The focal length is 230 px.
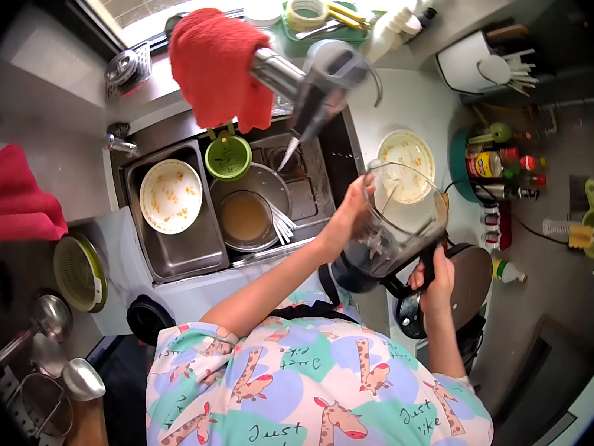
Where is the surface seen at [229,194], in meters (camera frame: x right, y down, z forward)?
(-0.202, -0.086, 0.658)

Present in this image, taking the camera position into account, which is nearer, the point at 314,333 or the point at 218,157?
the point at 314,333

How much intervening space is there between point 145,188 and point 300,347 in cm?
59.6

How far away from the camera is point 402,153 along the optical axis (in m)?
0.580

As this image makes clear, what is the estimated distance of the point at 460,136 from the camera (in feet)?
1.820

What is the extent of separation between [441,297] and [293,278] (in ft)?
0.786

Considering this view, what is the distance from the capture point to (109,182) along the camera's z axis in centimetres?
47.6

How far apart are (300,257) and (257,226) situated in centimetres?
34.4

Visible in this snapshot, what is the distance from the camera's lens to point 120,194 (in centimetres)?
49.0

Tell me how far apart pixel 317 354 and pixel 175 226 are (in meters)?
0.525

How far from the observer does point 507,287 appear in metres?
0.851

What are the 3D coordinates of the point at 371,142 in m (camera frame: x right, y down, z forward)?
(0.209, -0.229, 0.594)

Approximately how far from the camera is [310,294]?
19.52 inches

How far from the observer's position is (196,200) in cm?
59.2

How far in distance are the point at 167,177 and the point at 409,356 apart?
27.68 inches

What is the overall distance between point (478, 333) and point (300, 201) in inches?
39.73

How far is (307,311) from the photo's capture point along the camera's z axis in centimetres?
42.2

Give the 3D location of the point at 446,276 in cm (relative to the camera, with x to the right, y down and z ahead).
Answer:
(22.6, 8.1, 28.7)

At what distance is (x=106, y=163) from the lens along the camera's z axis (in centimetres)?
46.8
